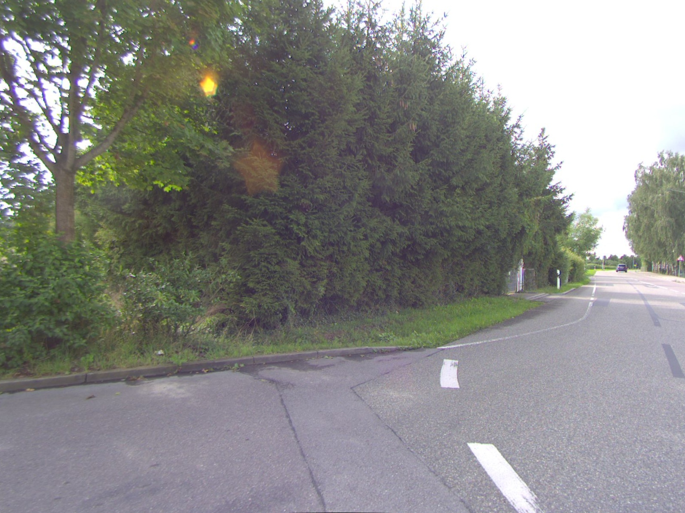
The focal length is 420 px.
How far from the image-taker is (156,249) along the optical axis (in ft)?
36.9

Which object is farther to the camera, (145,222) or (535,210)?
(535,210)

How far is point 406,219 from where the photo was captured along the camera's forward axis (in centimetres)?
1040

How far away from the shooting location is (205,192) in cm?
904

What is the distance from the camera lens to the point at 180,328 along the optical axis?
649cm

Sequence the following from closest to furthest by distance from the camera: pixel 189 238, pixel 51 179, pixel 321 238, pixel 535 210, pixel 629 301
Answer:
pixel 51 179, pixel 321 238, pixel 189 238, pixel 629 301, pixel 535 210

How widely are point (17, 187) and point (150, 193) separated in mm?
5667

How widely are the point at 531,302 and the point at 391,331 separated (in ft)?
27.7

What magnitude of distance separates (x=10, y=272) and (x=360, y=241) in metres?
5.75

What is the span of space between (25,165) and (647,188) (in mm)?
80208

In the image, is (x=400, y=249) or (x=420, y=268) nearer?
(x=400, y=249)

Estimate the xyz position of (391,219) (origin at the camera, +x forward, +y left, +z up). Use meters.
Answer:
(9.93, -1.14, 0.83)

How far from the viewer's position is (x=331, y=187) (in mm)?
7781

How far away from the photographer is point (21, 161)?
19.6ft

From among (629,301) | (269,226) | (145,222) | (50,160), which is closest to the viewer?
(50,160)

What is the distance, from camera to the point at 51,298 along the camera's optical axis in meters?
5.06

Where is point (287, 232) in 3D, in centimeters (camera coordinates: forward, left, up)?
(753, 99, 42)

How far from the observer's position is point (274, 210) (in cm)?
744

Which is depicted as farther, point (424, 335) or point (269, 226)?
point (424, 335)

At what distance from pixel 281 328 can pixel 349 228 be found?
2.56 m

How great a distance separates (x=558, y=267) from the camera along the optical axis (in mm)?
27665

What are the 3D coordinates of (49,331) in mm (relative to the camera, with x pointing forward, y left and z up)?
(5171, 3590, -890)

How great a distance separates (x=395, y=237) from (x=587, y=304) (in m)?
9.27
